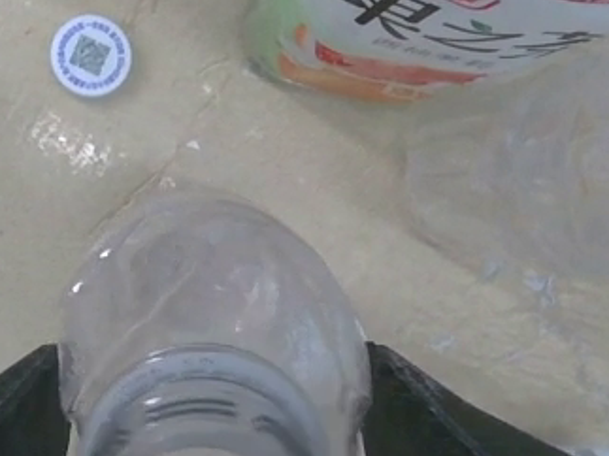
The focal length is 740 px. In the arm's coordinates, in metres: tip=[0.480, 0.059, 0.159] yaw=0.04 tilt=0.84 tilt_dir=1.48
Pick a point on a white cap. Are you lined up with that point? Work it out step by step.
White cap: at (89, 48)
Spot straight below the gripper: (213, 360)
Gap right in the picture ≈ -0.028 m
Gap up in the picture ≈ 0.091 m
Picture right, in the arm's axes = (cos(yaw), sin(yaw)) = (cos(0.04), sin(0.04)) = (0.999, 0.040)
Picture up, in the arm's axes = (-sin(yaw), cos(yaw)) = (-0.040, 0.999)
Move = gap right × picture right + gap up × picture up = -0.028 × (0.999, 0.040) + 0.091 × (-0.040, 0.999) = (-0.032, 0.090) m
Target = tip + move = (0.480, 0.059) + (-0.032, 0.090) = (0.448, 0.149) m
Length of the move = √((-0.032)² + 0.090²) = 0.096 m
Lined up (within 0.02 m)? 0.096 ≥ 0.02, so no
